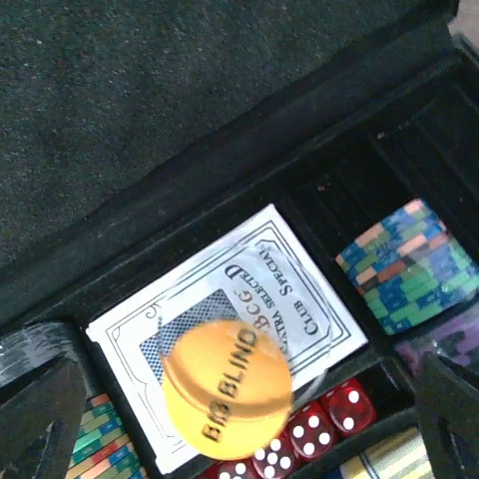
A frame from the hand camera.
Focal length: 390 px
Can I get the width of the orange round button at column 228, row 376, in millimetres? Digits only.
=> 48
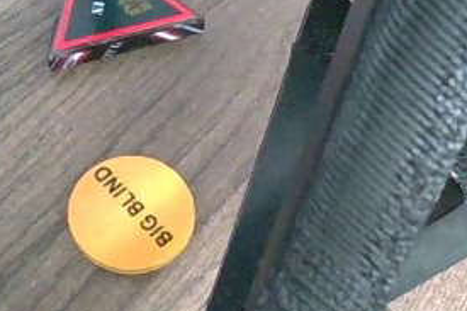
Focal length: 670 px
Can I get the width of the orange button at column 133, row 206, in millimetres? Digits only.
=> 47
